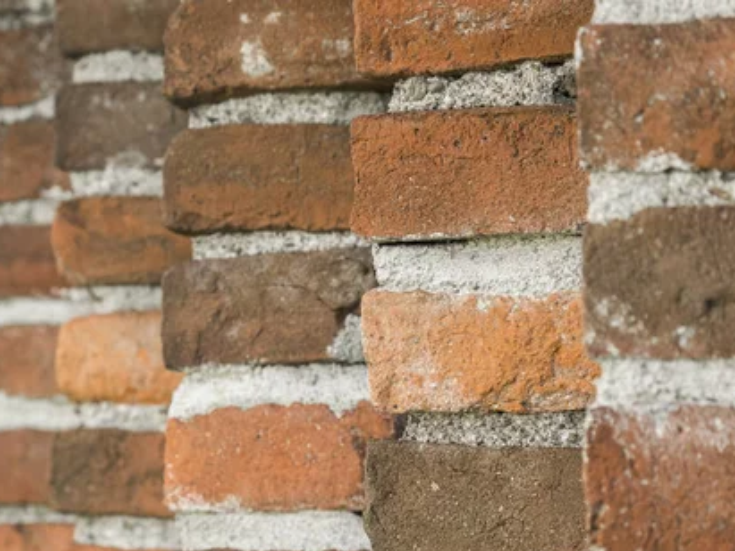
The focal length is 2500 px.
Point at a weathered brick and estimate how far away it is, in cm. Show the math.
Position in the image: (476, 353)
Edges: (365, 346), (598, 367)
Span in the image = sqrt((598 - 365)^2 + (367 - 346)^2) = 234 px
Actual span: about 10.0 cm
Depth = focal length * actual span / span in the image = 2500 * 10.0 / 234 = 106.8 cm
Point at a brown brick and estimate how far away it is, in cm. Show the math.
Position in the image: (474, 170)
Edges: (354, 178), (582, 170)
Span in the image = sqrt((582 - 354)^2 + (178 - 170)^2) = 228 px
Actual span: about 9.8 cm
Depth = focal length * actual span / span in the image = 2500 * 9.8 / 228 = 107.5 cm
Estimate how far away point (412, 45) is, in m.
1.091
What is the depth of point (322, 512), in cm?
119.6
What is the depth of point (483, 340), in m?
1.066
